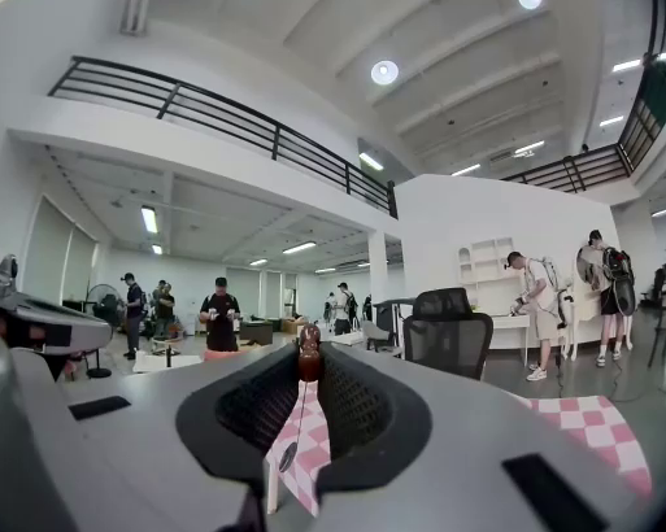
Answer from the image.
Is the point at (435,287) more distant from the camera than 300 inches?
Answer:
No
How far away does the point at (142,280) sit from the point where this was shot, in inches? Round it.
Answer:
191 inches
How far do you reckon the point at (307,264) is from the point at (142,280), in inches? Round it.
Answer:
238 inches
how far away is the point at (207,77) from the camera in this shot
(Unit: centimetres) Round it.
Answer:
183 centimetres
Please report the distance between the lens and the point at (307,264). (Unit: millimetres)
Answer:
7658 millimetres
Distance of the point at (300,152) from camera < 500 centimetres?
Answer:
Yes
